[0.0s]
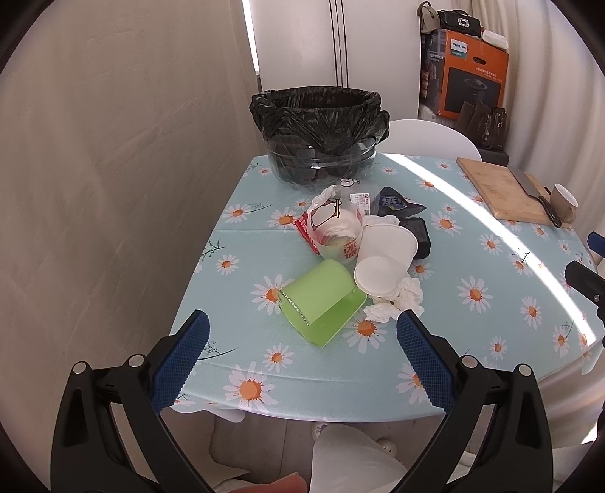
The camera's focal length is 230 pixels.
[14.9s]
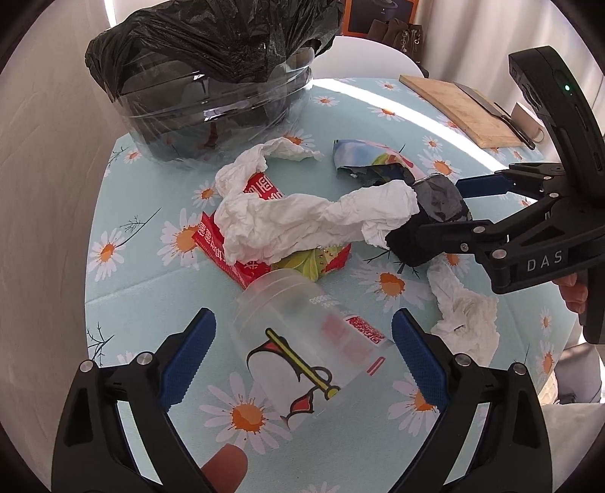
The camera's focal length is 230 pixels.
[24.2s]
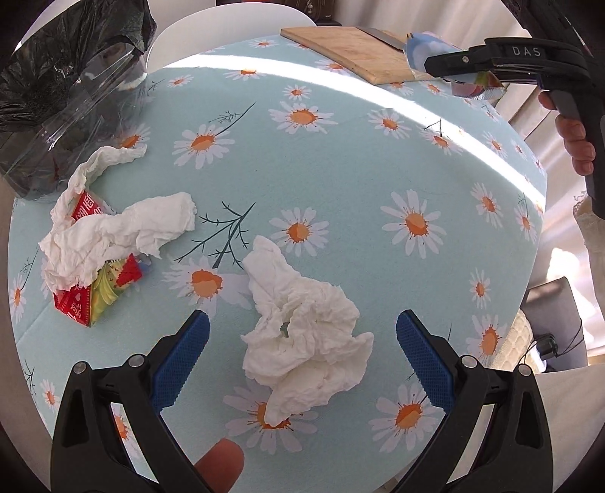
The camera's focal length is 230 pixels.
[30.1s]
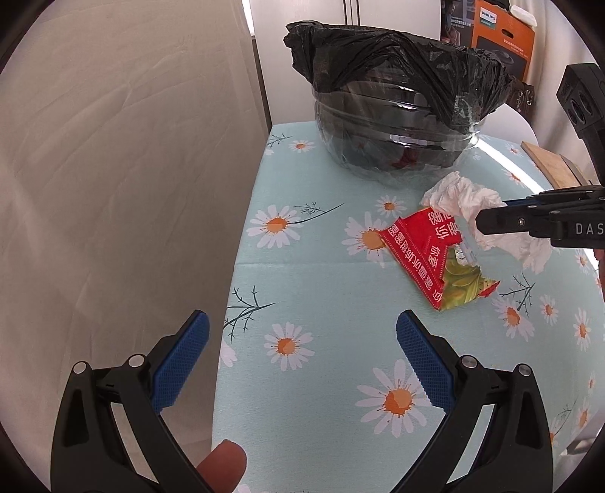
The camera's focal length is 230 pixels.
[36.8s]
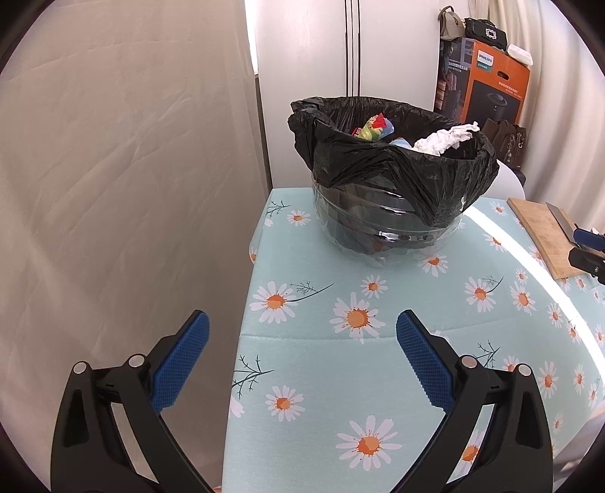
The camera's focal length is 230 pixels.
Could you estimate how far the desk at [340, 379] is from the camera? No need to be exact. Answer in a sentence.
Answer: The distance between the camera and the desk at [340, 379] comes out to 222 millimetres.
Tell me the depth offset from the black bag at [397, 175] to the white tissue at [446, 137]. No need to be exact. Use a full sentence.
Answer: From the viewpoint, the white tissue at [446, 137] is farther than the black bag at [397, 175] by approximately 51 millimetres.
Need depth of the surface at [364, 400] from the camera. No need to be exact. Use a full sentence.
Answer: The distance between the lens and the surface at [364, 400] is 202 millimetres.
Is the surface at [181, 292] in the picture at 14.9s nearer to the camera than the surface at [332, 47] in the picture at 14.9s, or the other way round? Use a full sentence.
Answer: The nearer to the camera, of the surface at [332, 47] in the picture at 14.9s and the surface at [181, 292] in the picture at 14.9s, is the surface at [181, 292] in the picture at 14.9s.
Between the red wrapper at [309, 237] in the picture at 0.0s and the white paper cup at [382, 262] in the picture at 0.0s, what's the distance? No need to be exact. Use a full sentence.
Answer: The 3D distance between the red wrapper at [309, 237] in the picture at 0.0s and the white paper cup at [382, 262] in the picture at 0.0s comes to 140 millimetres.
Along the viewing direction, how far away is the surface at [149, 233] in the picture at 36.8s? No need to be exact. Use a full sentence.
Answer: Measured from the camera, the surface at [149, 233] in the picture at 36.8s is 362 millimetres away.
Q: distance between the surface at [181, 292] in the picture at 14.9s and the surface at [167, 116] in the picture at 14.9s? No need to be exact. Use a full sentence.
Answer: Between the surface at [181, 292] in the picture at 14.9s and the surface at [167, 116] in the picture at 14.9s, the distance is 151 millimetres.
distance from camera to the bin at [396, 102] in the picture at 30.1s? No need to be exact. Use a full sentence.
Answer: The estimated depth of the bin at [396, 102] in the picture at 30.1s from the camera is 169 millimetres.
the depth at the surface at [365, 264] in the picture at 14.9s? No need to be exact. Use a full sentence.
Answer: Measured from the camera, the surface at [365, 264] in the picture at 14.9s is 185 millimetres away.
